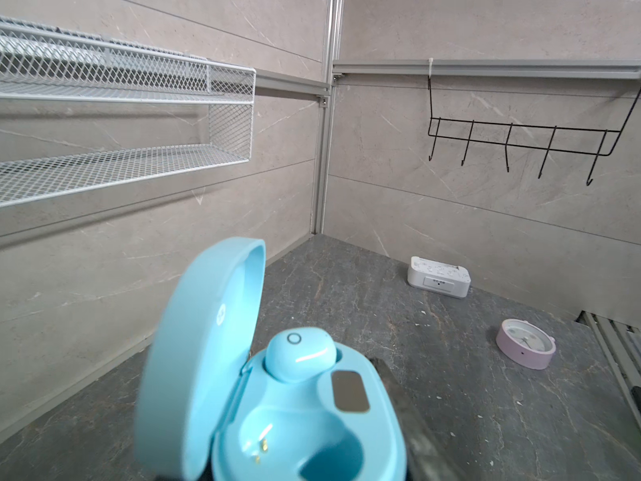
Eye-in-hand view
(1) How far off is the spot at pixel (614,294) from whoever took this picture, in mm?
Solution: 641
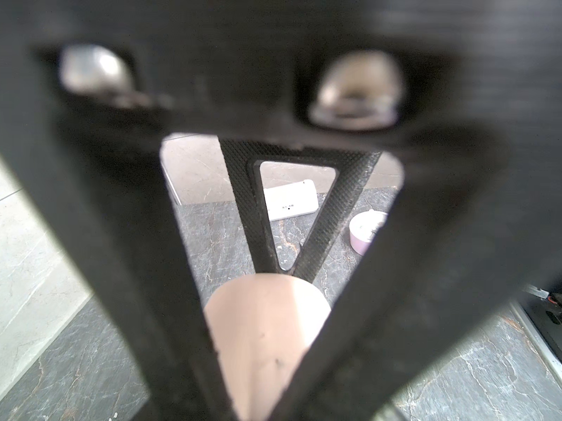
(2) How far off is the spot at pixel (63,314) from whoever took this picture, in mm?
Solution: 460
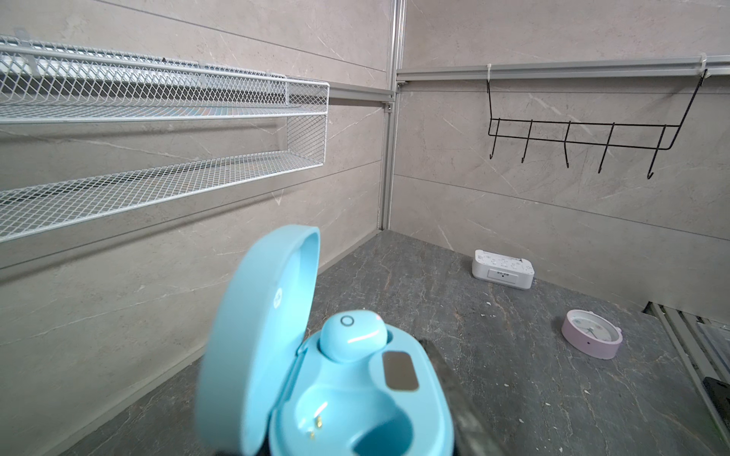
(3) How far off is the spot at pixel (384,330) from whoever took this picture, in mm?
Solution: 84
